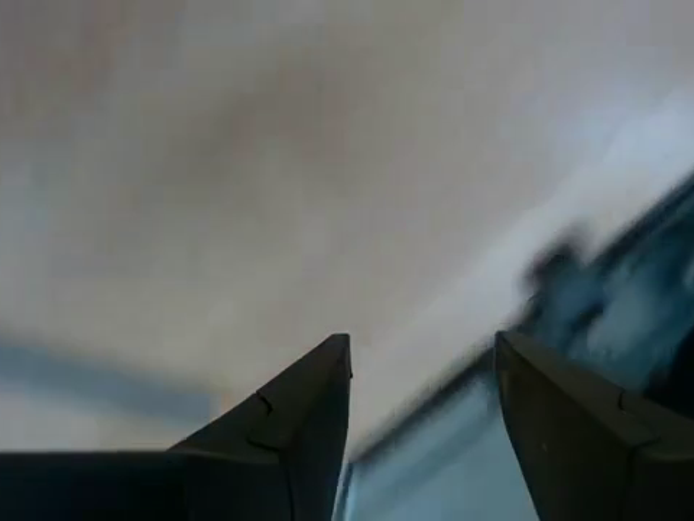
How far away does the point at [496, 174] sit from the point where this was shot? around 15.0cm
Guess how far the point at [359, 235] is from the lens. around 14.3cm
Judging from the image, how far is the point at [94, 261] from the point at [359, 235]? around 7.1cm
Guess how far the point at [230, 148] is from the lens. around 11.7cm
What distance is there between the point at [120, 456] and the point at [496, 174]? around 13.8cm
which of the point at [74, 159] and the point at [430, 196] does the camera see from farther away the point at [430, 196]
Estimate the camera's range to the point at [120, 456]. around 3.6cm
